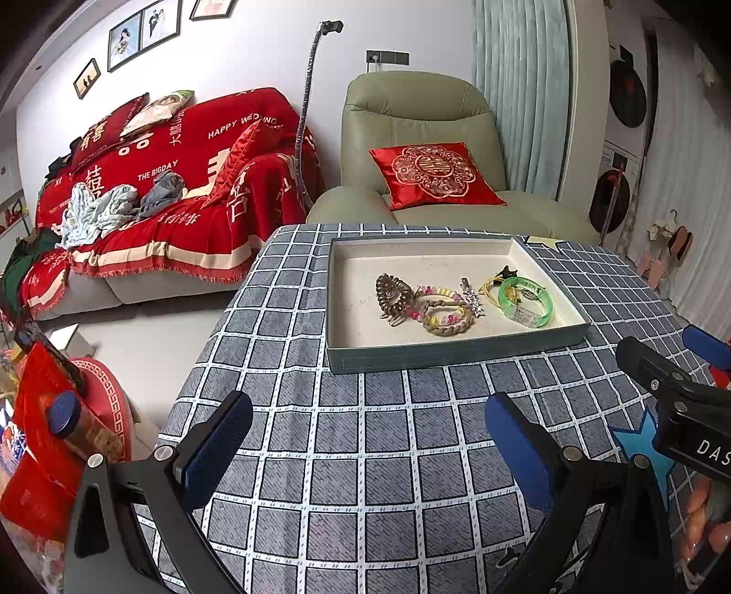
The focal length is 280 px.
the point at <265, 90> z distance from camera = 109.6cm.
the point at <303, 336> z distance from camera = 29.1cm.
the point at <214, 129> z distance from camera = 109.8cm.
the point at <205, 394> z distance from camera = 22.7cm.
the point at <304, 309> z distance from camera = 32.5cm.
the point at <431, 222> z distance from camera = 76.7cm.
